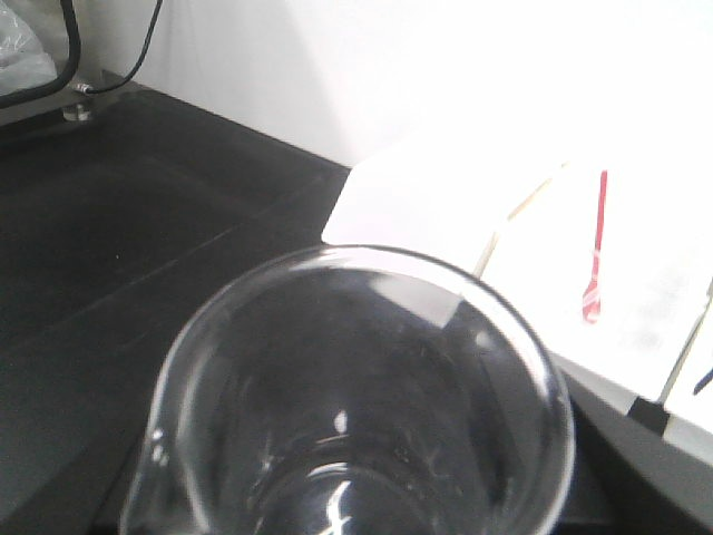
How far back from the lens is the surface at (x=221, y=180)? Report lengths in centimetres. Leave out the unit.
77.2
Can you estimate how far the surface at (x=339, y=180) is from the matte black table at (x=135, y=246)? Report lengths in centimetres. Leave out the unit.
29.8
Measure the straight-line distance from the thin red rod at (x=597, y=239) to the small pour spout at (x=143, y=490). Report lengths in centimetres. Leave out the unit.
55.7
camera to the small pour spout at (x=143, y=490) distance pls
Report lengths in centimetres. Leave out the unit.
8.2
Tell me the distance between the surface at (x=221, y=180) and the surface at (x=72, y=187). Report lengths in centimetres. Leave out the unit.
18.9
